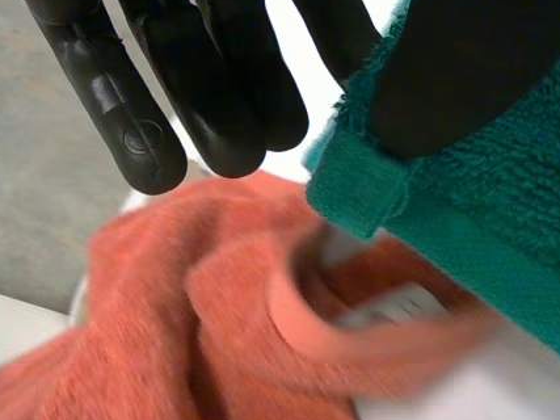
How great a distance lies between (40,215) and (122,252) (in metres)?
0.424

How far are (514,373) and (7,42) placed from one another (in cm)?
60.0

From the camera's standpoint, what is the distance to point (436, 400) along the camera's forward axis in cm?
19.3

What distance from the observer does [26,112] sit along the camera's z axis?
600 millimetres

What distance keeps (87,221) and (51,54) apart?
212mm

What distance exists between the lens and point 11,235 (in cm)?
64.3

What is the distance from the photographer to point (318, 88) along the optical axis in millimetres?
351

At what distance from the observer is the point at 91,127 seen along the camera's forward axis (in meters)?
0.633

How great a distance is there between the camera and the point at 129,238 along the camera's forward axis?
0.287m

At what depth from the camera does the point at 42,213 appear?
25.47 inches

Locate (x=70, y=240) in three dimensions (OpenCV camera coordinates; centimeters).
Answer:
(-27.2, 3.9, 67.2)

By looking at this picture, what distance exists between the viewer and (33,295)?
0.679 metres

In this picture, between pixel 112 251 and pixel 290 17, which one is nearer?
pixel 112 251

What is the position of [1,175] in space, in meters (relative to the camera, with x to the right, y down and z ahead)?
(-0.332, -0.042, 0.614)

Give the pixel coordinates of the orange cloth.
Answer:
[180, 358]

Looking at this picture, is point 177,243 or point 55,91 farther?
point 55,91

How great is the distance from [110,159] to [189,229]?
423 millimetres
